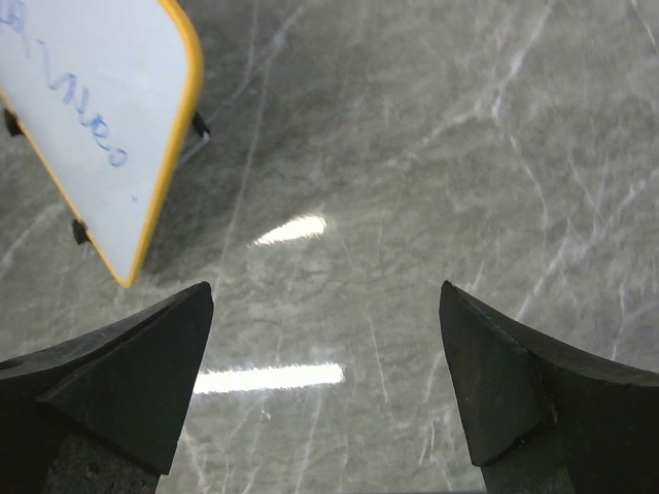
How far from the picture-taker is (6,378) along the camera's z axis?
0.210 feet

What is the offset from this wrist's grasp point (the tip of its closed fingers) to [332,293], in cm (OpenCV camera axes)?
(0.0, 2.7, 22.4)

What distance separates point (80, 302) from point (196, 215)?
0.161 m

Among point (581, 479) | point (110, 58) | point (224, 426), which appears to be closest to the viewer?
point (581, 479)

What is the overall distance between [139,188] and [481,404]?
269mm

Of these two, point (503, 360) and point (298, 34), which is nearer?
point (503, 360)

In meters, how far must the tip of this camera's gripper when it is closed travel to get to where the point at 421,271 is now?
0.224

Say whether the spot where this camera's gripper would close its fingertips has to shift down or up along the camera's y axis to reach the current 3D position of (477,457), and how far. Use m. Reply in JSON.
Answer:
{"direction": "down", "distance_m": 0.040}

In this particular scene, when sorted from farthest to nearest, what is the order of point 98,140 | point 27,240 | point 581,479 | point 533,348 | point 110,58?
point 27,240 > point 98,140 > point 110,58 > point 533,348 > point 581,479

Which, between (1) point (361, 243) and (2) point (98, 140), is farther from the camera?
(1) point (361, 243)

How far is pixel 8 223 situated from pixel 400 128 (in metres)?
0.442

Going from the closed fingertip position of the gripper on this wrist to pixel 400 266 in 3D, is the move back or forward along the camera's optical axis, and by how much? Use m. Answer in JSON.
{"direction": "forward", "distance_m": 0.213}

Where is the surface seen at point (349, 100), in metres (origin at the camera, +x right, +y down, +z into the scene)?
(0.011, -0.136, 0.378)

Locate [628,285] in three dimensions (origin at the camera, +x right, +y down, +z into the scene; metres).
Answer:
(0.237, 0.033, 0.326)

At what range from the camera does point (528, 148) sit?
345 millimetres

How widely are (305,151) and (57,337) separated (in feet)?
1.093

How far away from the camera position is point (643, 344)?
1.057 feet

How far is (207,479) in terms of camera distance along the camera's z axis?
0.390m

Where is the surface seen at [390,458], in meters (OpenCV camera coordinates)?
(0.047, 0.190, 0.357)

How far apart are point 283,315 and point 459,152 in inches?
8.60

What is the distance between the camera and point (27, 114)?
0.391 m

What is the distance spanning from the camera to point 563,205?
0.338 meters

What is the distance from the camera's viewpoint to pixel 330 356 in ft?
1.218

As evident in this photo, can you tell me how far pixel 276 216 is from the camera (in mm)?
387

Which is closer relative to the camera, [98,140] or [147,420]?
[147,420]

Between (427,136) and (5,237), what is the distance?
0.471m

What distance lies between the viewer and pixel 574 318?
1.092 feet
